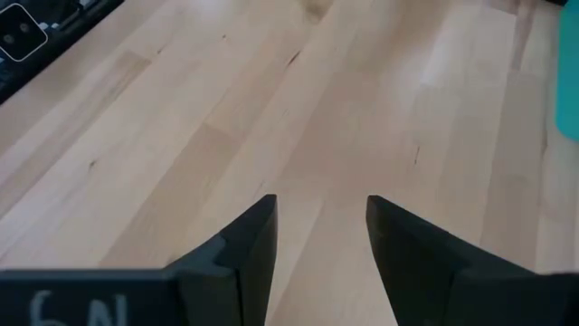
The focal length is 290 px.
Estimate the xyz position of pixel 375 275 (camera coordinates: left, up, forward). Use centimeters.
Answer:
(-7.2, -9.2, 24.1)

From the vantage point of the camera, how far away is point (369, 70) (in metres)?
0.34

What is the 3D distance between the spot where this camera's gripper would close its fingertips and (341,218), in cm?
15.9

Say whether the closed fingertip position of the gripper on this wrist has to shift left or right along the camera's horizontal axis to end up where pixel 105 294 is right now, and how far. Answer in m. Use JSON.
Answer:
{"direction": "left", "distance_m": 0.033}

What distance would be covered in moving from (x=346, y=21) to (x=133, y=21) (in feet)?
0.86

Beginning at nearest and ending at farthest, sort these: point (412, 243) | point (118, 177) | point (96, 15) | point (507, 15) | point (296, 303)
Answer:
point (412, 243) < point (296, 303) < point (118, 177) < point (96, 15) < point (507, 15)

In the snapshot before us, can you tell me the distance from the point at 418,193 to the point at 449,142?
74 millimetres

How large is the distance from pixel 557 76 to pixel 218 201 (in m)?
0.43

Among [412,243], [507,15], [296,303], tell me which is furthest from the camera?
[507,15]

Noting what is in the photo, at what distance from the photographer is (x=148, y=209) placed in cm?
25.2

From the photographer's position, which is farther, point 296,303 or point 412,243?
point 296,303

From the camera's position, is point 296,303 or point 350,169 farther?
point 350,169

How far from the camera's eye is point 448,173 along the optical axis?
11.40 inches

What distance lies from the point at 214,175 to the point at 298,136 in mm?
89

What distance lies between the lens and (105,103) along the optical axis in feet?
0.97

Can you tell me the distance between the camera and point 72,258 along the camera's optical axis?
23.0 cm

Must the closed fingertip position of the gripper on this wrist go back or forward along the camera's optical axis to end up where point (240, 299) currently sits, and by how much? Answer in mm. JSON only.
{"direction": "back", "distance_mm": 39}

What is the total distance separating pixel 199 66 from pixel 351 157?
7.60 inches

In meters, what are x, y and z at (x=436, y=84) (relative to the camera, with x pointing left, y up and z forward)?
(-0.173, 0.092, 0.341)

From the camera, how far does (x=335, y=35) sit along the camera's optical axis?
36.5 cm

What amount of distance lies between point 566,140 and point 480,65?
124 millimetres

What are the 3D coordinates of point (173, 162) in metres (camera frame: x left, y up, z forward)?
(0.106, 0.001, 0.273)

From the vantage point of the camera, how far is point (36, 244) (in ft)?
0.76

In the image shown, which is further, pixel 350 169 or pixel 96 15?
pixel 96 15

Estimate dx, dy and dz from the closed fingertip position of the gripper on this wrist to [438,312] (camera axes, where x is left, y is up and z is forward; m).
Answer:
(-0.022, -0.014, -0.046)

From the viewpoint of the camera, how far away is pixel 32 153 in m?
0.27

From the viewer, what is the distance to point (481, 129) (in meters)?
0.32
